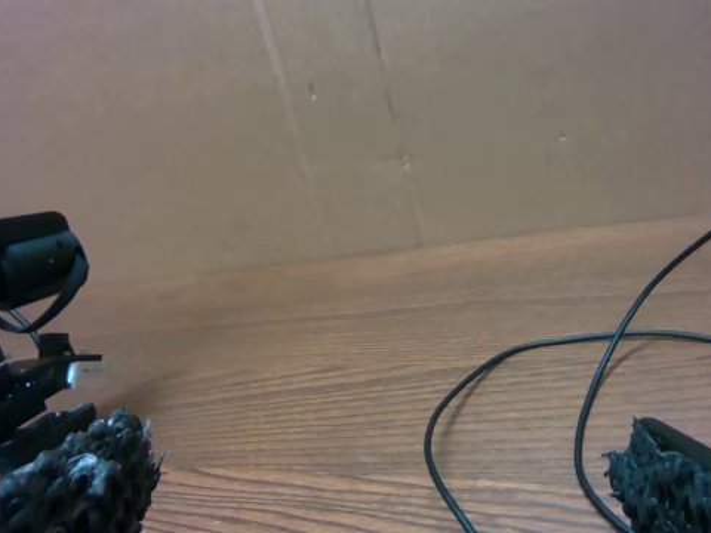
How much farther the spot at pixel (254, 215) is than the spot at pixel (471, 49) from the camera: 18.5 cm.
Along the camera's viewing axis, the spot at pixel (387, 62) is 56.1 cm out.
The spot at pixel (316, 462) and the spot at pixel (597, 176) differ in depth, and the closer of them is the spot at pixel (316, 462).
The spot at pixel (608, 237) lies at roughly 54.1 cm from the camera.
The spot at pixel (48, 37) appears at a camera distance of 68.4 cm.
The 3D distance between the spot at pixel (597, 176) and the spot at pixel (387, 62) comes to 28.3 cm.
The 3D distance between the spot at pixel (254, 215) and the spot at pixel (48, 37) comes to 36.2 cm.
